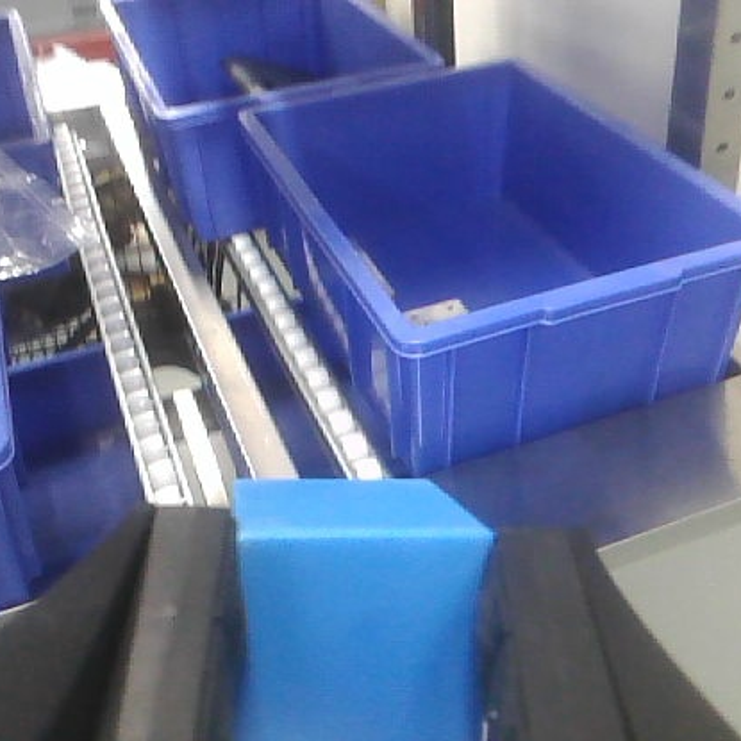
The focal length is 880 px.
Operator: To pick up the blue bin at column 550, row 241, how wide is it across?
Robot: ~384 mm
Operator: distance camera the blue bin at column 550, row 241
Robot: ~1002 mm
